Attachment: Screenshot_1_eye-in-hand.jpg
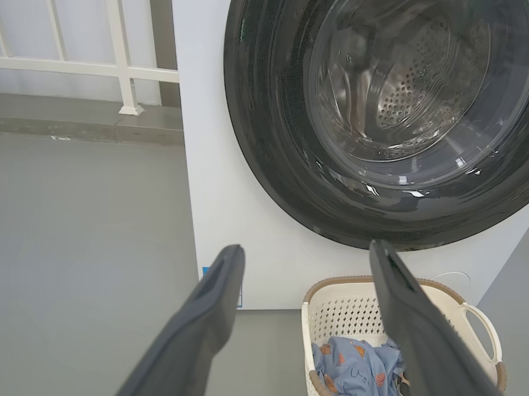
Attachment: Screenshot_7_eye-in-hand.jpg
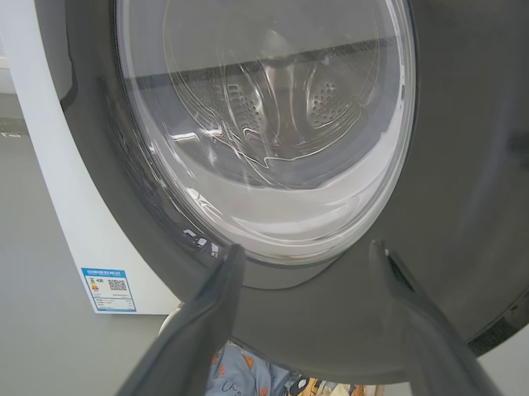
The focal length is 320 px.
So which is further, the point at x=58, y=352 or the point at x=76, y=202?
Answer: The point at x=58, y=352.
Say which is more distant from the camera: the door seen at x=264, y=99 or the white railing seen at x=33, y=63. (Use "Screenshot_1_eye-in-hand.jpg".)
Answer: The white railing.
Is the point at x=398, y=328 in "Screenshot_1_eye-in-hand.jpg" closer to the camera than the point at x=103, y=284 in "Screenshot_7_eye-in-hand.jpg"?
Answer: Yes.
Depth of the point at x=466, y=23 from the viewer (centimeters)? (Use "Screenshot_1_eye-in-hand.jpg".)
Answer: 34.2cm.
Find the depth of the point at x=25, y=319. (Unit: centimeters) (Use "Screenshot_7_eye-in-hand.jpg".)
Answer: 59.3cm.
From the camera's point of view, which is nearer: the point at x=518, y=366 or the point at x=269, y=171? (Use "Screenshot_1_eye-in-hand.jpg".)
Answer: The point at x=269, y=171.
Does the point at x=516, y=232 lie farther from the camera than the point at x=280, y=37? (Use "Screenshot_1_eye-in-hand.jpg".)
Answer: Yes.
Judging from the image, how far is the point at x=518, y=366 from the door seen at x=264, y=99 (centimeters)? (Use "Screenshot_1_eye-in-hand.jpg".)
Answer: 64.3cm.
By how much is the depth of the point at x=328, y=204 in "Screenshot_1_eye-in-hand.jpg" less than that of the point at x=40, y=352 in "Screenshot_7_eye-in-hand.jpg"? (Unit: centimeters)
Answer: 11.2cm.
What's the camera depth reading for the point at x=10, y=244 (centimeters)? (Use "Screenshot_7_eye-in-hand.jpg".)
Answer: 74.5cm.
